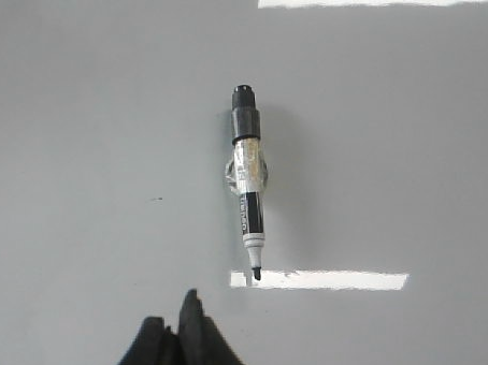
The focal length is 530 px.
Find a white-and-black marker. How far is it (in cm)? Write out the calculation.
Pixel: (247, 172)
Edge pixels: (246, 85), (246, 249)
Span in the image = 249 - 85 = 164 px
Real span: about 11.4 cm
Distance from the camera = focal length * real span / span in the image = 530 * 11.4 / 164 = 36.8 cm
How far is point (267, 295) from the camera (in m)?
0.364
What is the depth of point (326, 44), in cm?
39.3
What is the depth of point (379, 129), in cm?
38.2
